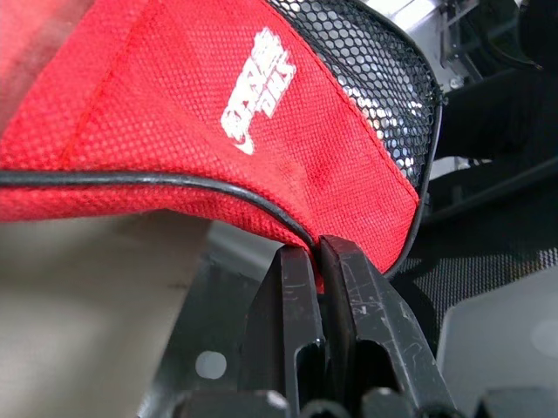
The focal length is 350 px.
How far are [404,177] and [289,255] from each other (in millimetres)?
87

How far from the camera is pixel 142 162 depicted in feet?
0.208

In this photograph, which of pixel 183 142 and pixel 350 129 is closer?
pixel 183 142

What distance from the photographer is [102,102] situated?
65 millimetres

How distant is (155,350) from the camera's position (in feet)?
0.334

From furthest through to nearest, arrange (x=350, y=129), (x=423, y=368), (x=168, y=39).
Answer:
(x=350, y=129), (x=168, y=39), (x=423, y=368)

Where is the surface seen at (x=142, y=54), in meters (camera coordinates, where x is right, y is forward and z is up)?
(-0.031, 0.078, 0.036)

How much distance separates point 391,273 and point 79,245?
10.3 cm

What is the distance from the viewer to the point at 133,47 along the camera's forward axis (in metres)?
0.077

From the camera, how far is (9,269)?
0.276 ft

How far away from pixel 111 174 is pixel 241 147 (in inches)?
1.63

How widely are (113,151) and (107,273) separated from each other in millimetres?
51

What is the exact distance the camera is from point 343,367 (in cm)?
6.3

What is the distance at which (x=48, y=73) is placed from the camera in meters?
0.064

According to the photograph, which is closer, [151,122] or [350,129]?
[151,122]

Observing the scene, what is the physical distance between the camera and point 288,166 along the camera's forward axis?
11.8 cm

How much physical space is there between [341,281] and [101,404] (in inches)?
2.89

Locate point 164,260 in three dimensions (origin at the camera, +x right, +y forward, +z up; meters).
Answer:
(-0.036, 0.109, -0.016)

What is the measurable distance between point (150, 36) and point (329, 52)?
0.288 ft

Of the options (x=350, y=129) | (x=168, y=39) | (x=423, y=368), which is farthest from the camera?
(x=350, y=129)

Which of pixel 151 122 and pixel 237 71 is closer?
pixel 151 122

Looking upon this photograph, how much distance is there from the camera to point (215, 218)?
0.075m

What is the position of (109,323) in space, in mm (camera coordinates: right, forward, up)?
(-48, 96, -32)
